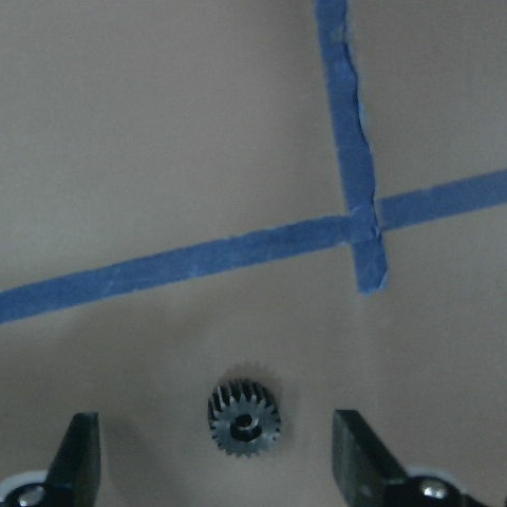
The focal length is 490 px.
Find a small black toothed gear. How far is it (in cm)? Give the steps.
Position in the image: (244, 421)
Opposite edges: (211, 428), (276, 406)
Apparent size = sqrt((276 - 211)**2 + (428 - 406)**2) = 69 px
Physical size ~ 2.3 cm
Distance = focal length * physical size / apparent size = 490 * 2.3 / 69 = 16.3 cm
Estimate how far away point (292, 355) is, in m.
0.165
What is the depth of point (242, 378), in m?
0.167
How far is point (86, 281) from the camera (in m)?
0.156
